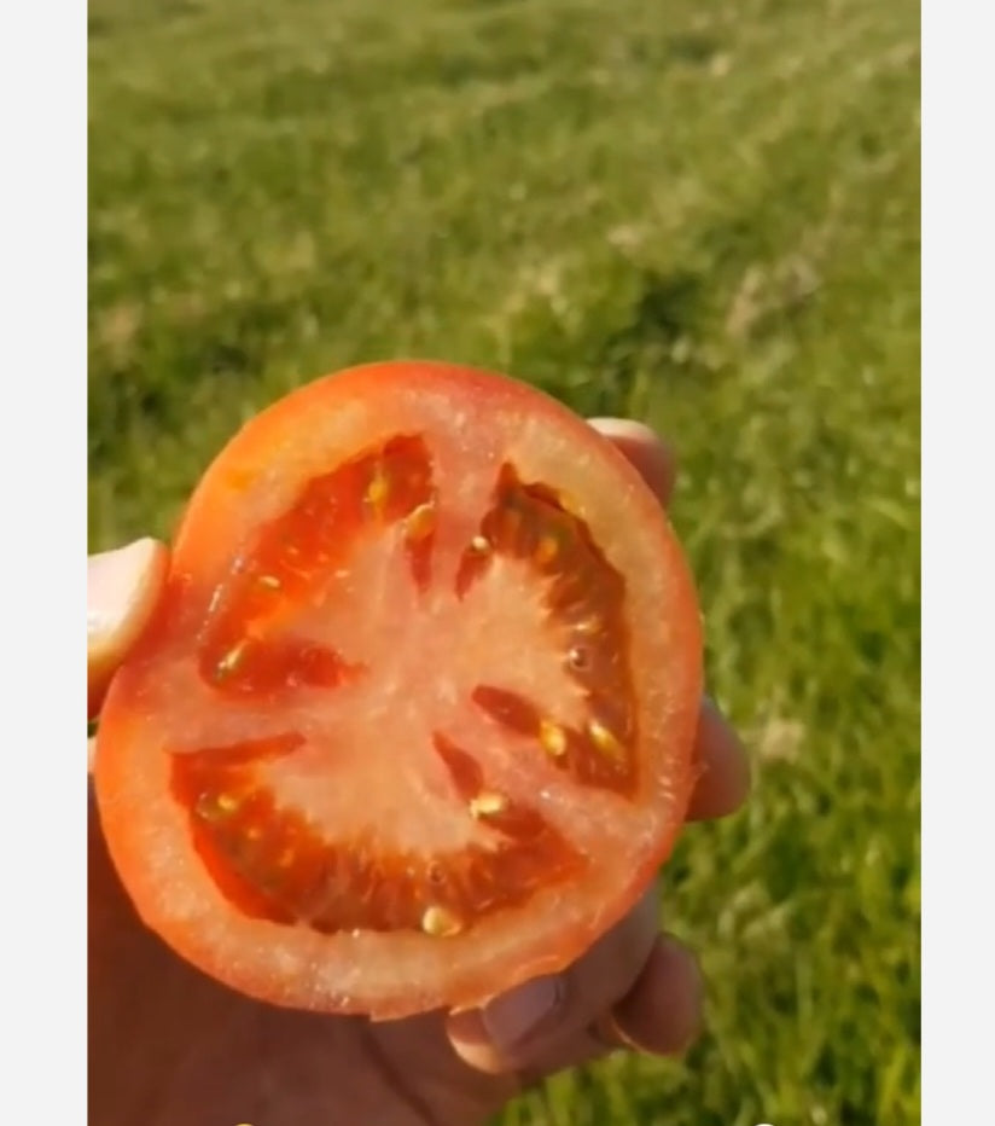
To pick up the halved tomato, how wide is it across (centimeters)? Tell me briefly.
7.7 cm, roughly.
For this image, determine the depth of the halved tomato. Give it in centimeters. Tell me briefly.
I'd estimate 31.6 cm.
